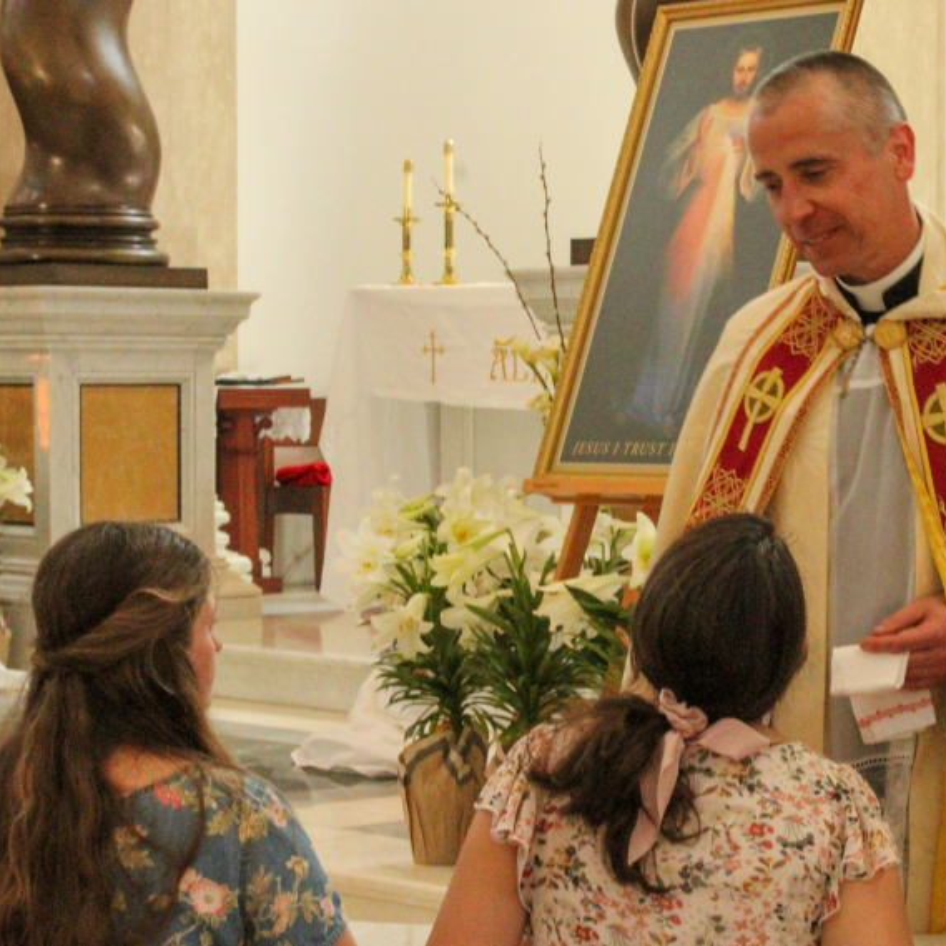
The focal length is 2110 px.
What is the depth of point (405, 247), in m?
9.391
